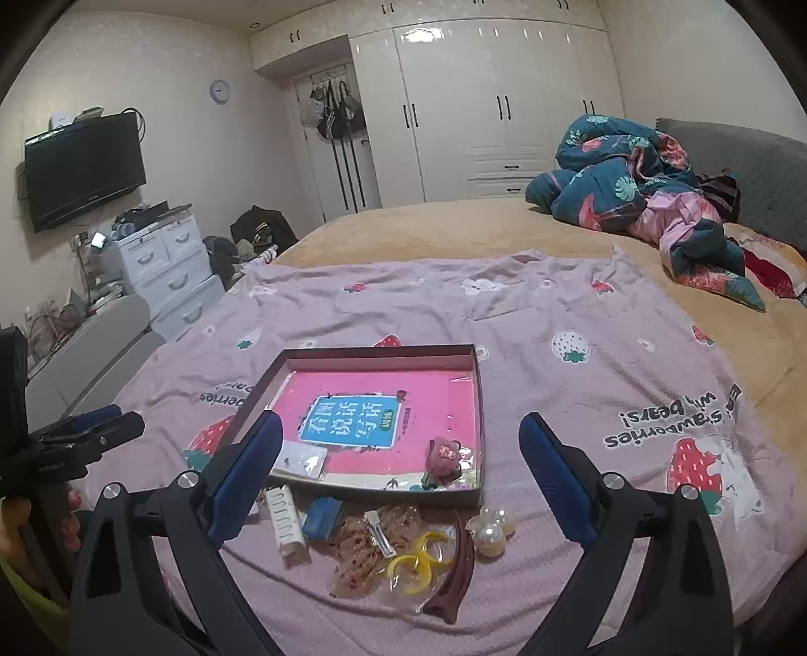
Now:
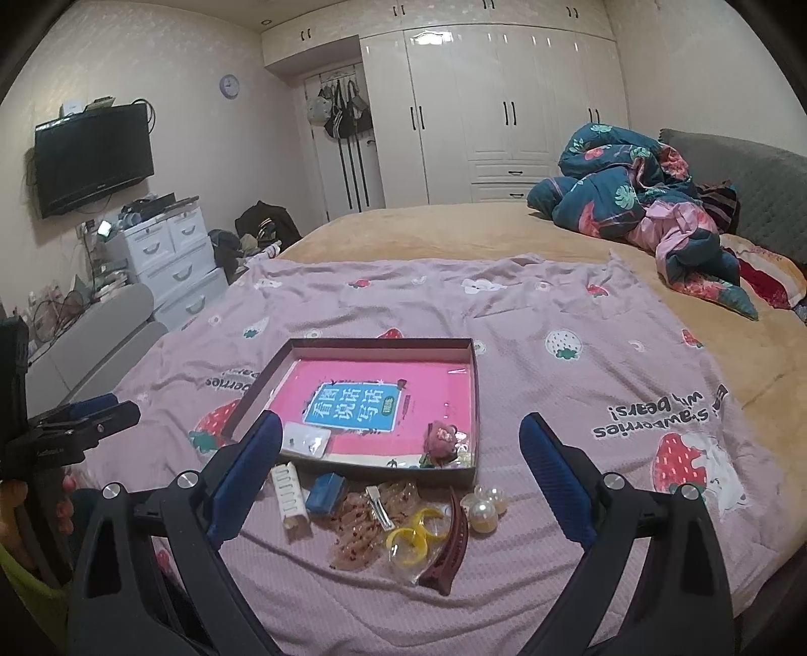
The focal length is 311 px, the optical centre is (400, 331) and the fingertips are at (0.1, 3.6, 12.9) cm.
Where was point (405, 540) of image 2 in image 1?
[407, 568]
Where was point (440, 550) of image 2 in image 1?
[445, 576]
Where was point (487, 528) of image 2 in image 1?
[495, 552]
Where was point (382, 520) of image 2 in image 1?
[383, 547]
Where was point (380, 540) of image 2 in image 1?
[380, 568]
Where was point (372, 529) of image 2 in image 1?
[372, 556]
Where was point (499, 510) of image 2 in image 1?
[507, 532]
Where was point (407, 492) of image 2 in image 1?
[409, 516]
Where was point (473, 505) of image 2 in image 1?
[479, 529]
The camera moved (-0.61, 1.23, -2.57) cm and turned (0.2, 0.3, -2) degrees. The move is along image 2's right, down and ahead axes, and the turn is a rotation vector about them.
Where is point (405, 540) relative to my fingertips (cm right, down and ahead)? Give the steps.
Same point in image 1: (407, 568)
Lens distortion: too large to triangulate
Estimated depth ≈ 22.0 cm
Right of the camera ≈ 0.4 cm
Down from the camera ≈ 17.7 cm
From the fingertips = (right, down, depth) − fingertips = (0.4, 17.7, 22.0) − (0.1, 3.6, 12.9) = (0.3, 14.1, 9.1) cm
Is that point where the fingertips would close? no
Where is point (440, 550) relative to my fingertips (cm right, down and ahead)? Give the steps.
Same point in image 1: (445, 576)
Lens distortion: too large to triangulate
Estimated depth ≈ 21.6 cm
Right of the camera ≈ 3.4 cm
Down from the camera ≈ 18.7 cm
From the fingertips = (right, down, depth) − fingertips = (3.4, 18.7, 21.6) − (0.1, 3.6, 12.9) = (3.3, 15.1, 8.7) cm
Is that point where the fingertips would close? no
